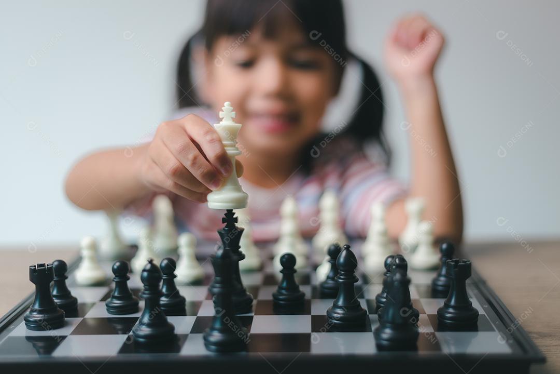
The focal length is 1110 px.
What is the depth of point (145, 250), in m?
0.751
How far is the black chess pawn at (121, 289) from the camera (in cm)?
65.0
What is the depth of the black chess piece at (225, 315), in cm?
59.6
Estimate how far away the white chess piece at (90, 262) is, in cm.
71.8
